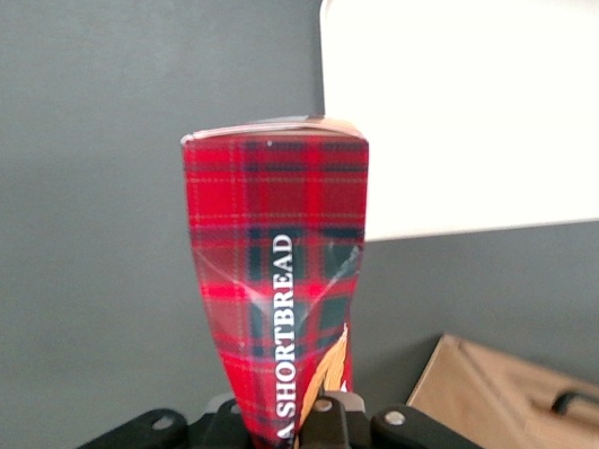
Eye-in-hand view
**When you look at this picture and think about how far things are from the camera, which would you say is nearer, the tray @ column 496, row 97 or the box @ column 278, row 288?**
The box is nearer the lens.

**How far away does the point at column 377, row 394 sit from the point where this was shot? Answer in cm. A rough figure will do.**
I'd say 57cm.

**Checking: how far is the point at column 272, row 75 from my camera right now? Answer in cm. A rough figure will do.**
The point at column 272, row 75 sits about 45cm away.

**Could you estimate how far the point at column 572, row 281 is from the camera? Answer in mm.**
Estimated at 541mm.

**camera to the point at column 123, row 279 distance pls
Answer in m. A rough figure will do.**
Around 0.49m.

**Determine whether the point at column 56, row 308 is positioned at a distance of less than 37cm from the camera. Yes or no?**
no

